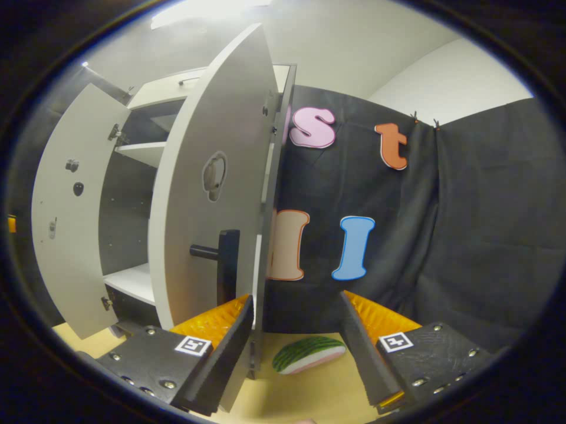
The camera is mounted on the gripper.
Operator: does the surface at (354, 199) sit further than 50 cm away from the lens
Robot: yes
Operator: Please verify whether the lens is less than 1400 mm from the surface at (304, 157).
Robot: yes
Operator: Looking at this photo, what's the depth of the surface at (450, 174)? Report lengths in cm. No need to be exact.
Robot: The depth is 68 cm.
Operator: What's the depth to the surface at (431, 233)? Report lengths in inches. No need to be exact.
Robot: 30 in from the camera.
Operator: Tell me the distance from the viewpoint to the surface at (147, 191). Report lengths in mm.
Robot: Roughly 639 mm from the viewpoint.
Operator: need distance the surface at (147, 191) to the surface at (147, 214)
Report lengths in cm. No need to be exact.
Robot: ~12 cm
